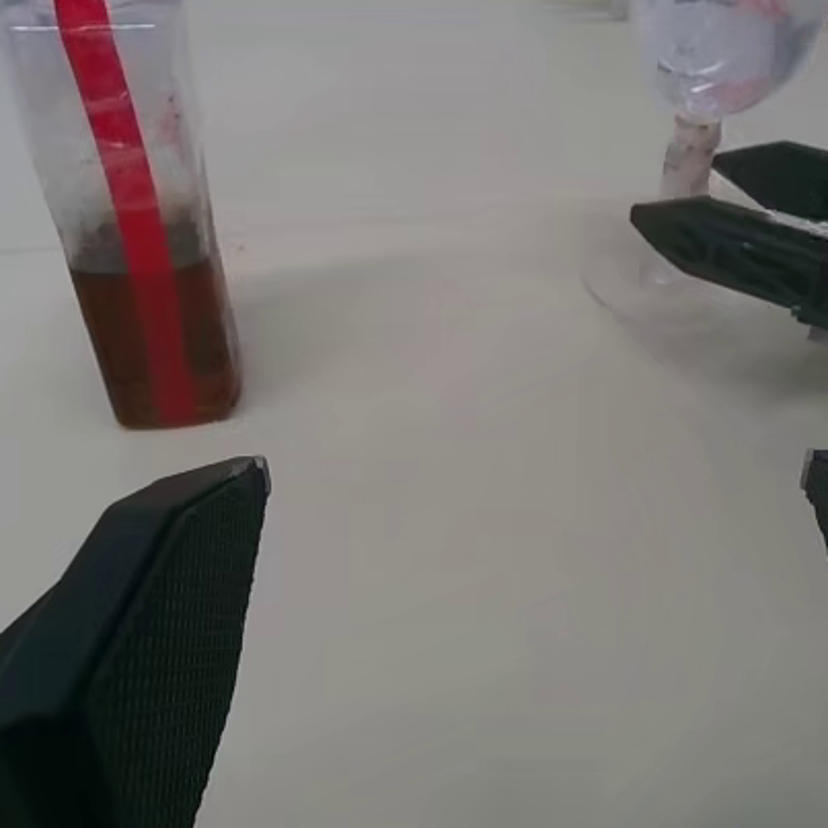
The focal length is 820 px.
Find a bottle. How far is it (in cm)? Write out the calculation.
Location: (91, 15)
Edge pixels: (39, 177), (200, 152)
Size in pixels = √((200 − 39)² + (177 − 152)²) = 163 px
Physical size ≈ 4.1 cm
Depth = focal length × physical size / size in pixels = 820 × 4.1 / 163 = 20.6 cm
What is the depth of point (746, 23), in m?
0.258
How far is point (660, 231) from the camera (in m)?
0.285
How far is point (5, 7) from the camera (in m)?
0.188
